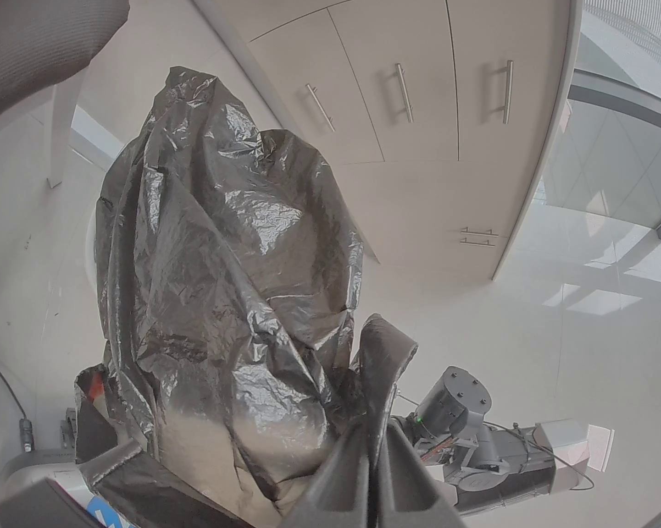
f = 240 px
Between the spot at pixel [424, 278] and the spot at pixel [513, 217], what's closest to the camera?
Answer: the spot at pixel [513, 217]
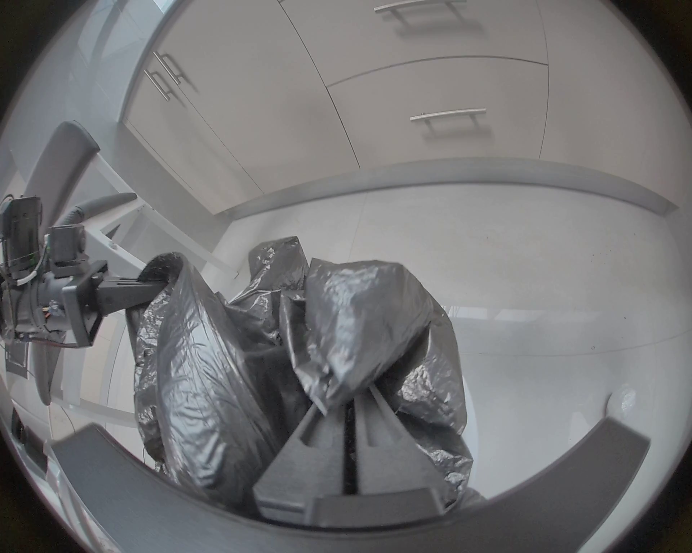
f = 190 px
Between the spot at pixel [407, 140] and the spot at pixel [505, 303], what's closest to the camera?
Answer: the spot at pixel [505, 303]
